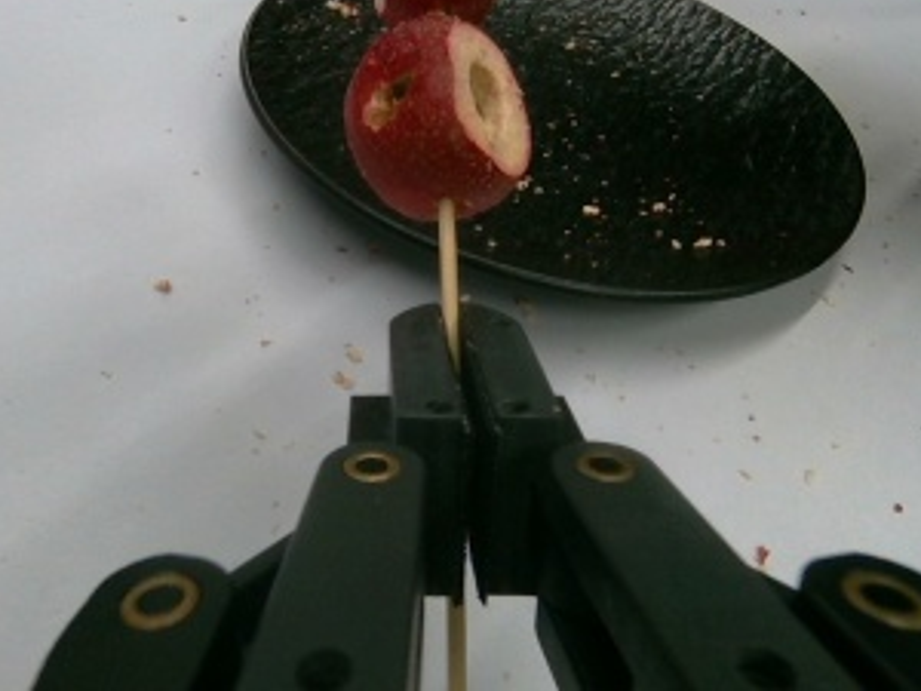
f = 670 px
Q: Which one is closer up, the thin wooden skewer at (x=449, y=305) or the black plate at (x=689, y=201)?
A: The thin wooden skewer is nearer the lens.
Q: Grasp planning: width of the red cored fruit at (x=437, y=121)? (Unit: inches)
A: Somewhere near 1.0 inches.
Q: Give the depth of the red cored fruit at (x=437, y=121) relative to the camera. (Unit: inches)
A: Somewhere near 3.5 inches.
Q: Could you work out the distance between the thin wooden skewer at (x=449, y=305) and the red cored fruit at (x=437, y=121)? (Unit: inches)
A: My estimate is 1.1 inches.
